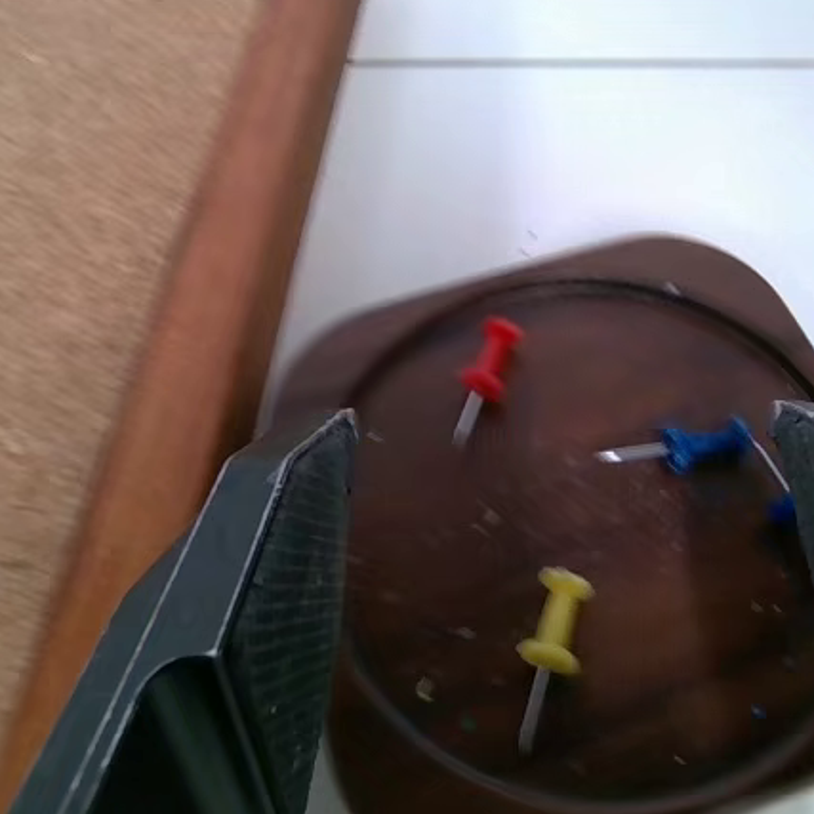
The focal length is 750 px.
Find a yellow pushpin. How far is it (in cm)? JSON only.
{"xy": [546, 651], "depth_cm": 10.8}
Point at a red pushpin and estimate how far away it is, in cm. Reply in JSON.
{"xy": [483, 378], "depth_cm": 13.0}
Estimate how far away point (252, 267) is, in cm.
13.9
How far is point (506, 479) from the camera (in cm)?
12.3
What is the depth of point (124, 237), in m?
0.147
